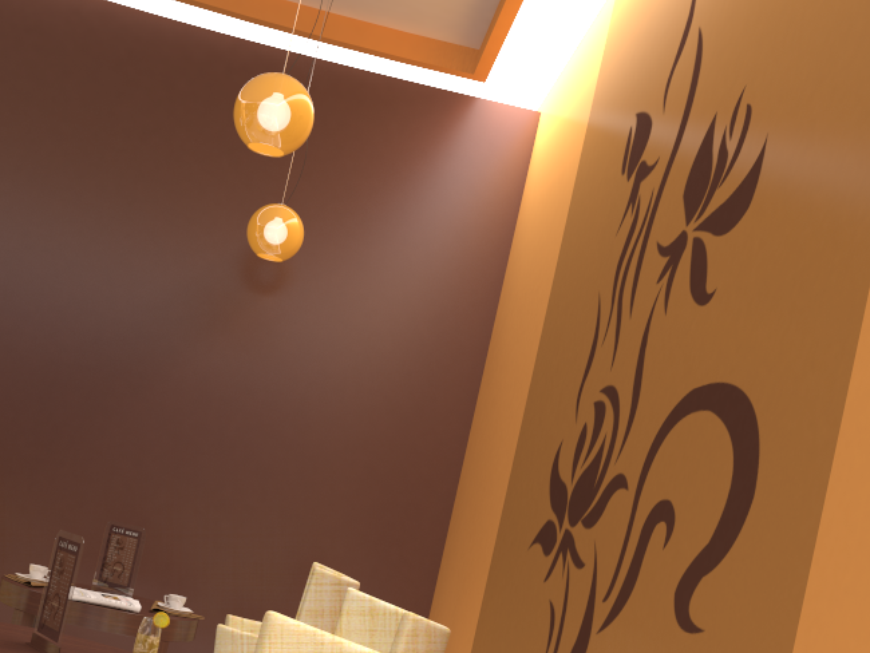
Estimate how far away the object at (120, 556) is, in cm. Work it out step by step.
Edge pixels: (124, 526), (110, 592)
Physical span ≈ 29.9 cm
Span in pixels = sqrt((124 - 110)^2 + (592 - 526)^2) = 67 px
Focal length ≈ 1190 px
Distance = focal length * physical span / span in pixels = 1190 * 29.9 / 67 = 531.1 cm
